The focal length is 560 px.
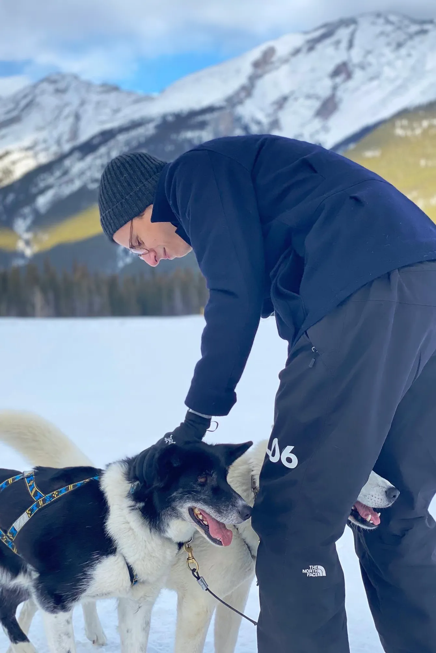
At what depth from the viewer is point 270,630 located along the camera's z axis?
1196 mm

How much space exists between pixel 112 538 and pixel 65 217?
296 inches

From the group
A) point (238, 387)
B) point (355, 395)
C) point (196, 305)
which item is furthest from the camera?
point (196, 305)

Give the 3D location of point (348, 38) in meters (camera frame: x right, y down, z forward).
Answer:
(1.93, -4.25, 8.32)

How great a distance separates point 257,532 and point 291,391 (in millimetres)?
342

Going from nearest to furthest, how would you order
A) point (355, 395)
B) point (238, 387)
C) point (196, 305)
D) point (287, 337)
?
point (355, 395)
point (287, 337)
point (238, 387)
point (196, 305)

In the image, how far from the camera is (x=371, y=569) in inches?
56.7

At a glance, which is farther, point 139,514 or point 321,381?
point 139,514

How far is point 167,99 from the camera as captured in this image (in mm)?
9078

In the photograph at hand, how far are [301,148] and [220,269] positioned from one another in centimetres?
35

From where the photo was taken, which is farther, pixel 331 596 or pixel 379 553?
pixel 379 553

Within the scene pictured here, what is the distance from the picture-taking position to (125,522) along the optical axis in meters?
1.55

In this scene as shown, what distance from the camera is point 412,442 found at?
1305 millimetres

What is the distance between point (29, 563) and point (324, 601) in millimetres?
828

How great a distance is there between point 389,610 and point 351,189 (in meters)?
1.03

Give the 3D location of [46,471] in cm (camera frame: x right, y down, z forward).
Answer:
(-51, 43, 167)

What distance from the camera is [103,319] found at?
795 centimetres

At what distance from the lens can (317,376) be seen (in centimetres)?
113

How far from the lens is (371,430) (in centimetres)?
113

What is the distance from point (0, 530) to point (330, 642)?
3.13 ft

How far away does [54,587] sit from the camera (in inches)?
58.9

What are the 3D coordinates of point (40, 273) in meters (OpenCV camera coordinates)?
(-2.54, -0.76, 8.08)

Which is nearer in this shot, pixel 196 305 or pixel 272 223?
pixel 272 223
